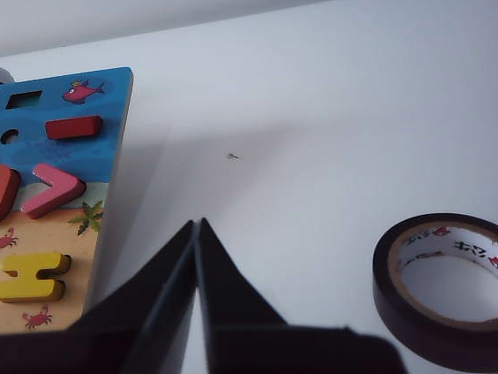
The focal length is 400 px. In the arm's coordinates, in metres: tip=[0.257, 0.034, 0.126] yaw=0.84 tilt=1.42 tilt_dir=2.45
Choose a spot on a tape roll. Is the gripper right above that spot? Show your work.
Tape roll: pixel (441, 289)
Where the gripper would land: (230, 347)
Gap right in the image ≈ 0.092 m
Gap up in the image ≈ 0.014 m
Image right, in the arm's axes = (cos(yaw), sin(yaw)) = (cos(0.84), sin(0.84)) = (0.667, 0.745)
Image up, in the arm's axes = (-sin(yaw), cos(yaw)) = (-0.745, 0.667)
Move = gap right × image right + gap up × image up = 0.092 × (0.667, 0.745) + 0.014 × (-0.745, 0.667) = (0.051, 0.078) m
Goal = tip + move = (0.257, 0.034) + (0.051, 0.078) = (0.308, 0.112) m
Distance to move = √(0.051² + 0.078²) = 0.093 m
Lined up (within 0.02 m)? 0.093 ≥ 0.02, so no
